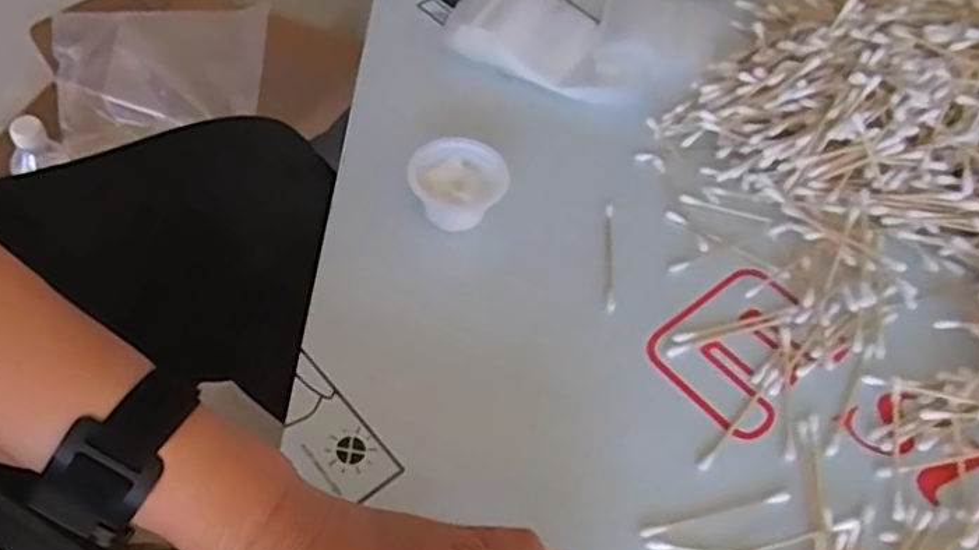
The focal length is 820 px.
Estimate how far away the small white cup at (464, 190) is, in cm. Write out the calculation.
Edge pixels: (407, 178), (510, 179)
Actual size ≈ 5.9 cm
Apparent size = √((510 - 407)² + (179 - 178)²) = 103 px
Distance from the camera = focal length · actual size / apparent size = 820 · 5.9 / 103 = 47.0 cm
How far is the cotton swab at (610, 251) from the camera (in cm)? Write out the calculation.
Edge pixels: (608, 203), (610, 313)
Actual size ≈ 6.0 cm
Apparent size = √((610 - 608)² + (313 - 203)²) = 110 px
Distance from the camera = focal length · actual size / apparent size = 820 · 6.0 / 110 = 44.7 cm
